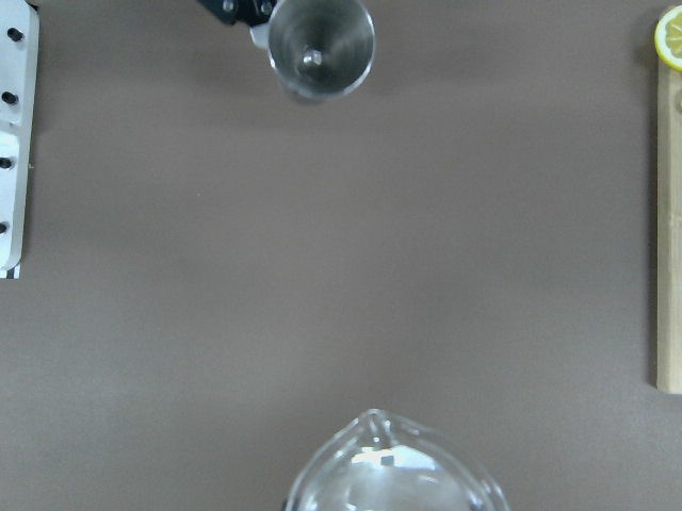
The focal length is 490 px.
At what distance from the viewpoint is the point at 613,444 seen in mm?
421

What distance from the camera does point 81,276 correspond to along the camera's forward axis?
0.456m

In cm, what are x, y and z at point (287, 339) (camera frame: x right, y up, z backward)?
(-4.9, -7.7, -44.2)

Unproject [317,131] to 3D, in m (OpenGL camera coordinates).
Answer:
(-0.023, 0.112, -0.449)

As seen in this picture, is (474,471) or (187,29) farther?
(187,29)

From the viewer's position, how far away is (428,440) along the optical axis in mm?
431

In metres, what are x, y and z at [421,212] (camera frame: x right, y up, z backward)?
(0.071, 0.037, -0.440)

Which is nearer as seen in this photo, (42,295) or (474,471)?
(474,471)

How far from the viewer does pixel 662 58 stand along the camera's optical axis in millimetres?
414

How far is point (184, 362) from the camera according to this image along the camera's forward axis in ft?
1.466

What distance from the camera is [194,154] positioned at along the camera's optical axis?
1.492 ft

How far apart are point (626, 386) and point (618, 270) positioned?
100mm

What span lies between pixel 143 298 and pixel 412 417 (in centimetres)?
26.6

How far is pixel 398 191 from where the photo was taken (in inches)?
17.41

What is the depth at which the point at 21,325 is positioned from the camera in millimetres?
457

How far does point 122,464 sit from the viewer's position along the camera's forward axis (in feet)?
1.464

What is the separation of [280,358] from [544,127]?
0.312 meters

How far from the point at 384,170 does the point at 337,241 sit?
76mm

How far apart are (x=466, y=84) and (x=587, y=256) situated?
0.609 feet

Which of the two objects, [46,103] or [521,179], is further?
[46,103]

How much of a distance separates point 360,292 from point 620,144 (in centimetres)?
26.3
